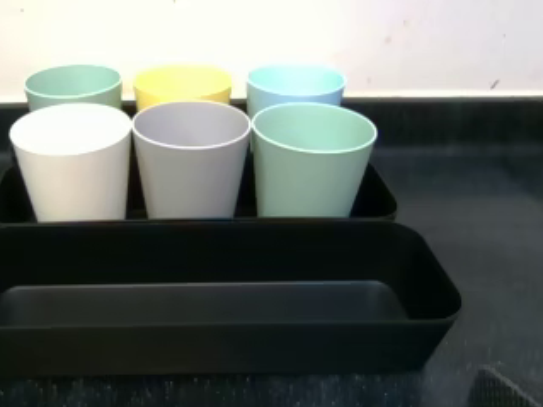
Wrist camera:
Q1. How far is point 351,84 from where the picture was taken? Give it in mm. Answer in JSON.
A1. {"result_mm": 605}

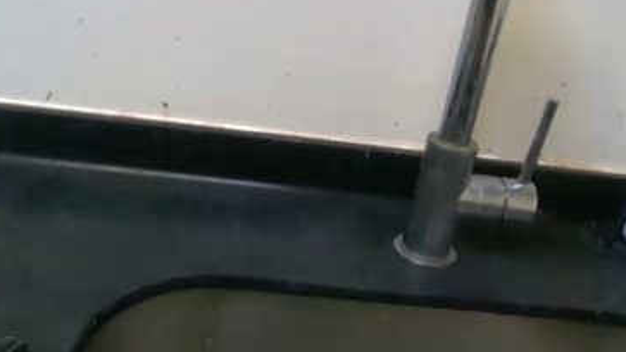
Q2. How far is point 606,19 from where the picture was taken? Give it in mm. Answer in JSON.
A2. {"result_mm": 429}

